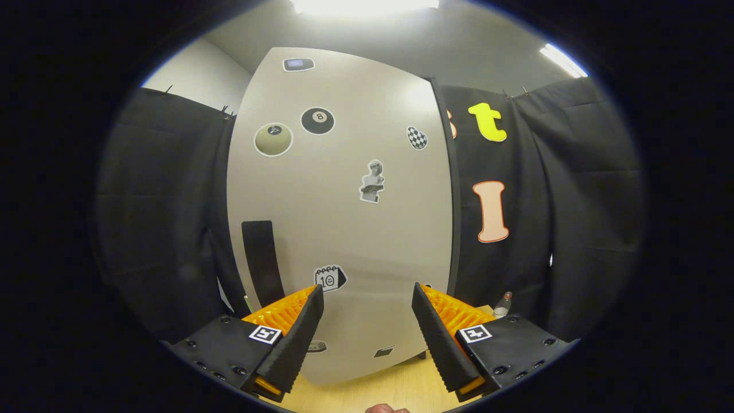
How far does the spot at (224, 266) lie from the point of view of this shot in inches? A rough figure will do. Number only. 30
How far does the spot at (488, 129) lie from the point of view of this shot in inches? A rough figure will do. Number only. 28
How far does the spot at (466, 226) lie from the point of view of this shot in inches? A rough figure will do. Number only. 29
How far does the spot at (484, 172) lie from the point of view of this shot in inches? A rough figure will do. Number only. 28
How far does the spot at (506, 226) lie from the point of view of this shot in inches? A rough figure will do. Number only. 27
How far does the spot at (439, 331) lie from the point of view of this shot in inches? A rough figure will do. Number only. 3
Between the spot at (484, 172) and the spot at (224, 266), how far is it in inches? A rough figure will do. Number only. 56
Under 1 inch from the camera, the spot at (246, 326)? No.
